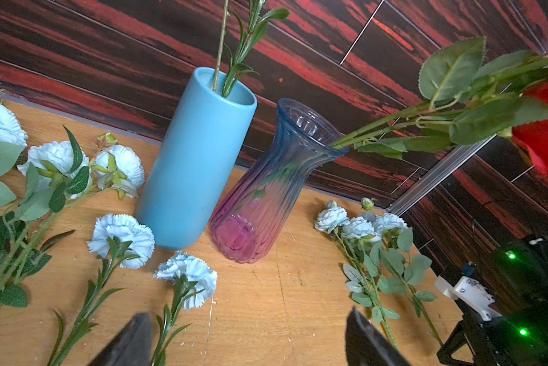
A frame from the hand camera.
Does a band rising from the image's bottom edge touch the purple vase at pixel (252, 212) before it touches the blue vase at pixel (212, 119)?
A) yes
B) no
A
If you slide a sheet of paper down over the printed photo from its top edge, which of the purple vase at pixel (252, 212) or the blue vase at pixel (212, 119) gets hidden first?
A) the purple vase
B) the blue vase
B
